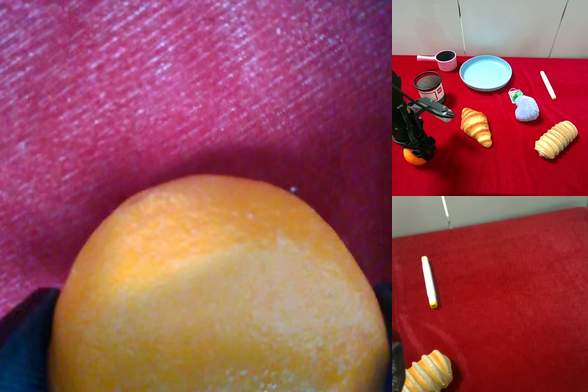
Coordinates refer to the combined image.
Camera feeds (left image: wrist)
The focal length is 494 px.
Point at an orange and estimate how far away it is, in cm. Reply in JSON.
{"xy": [220, 287], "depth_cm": 8.3}
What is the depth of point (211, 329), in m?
0.082
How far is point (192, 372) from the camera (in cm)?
8.1
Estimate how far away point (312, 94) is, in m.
0.121
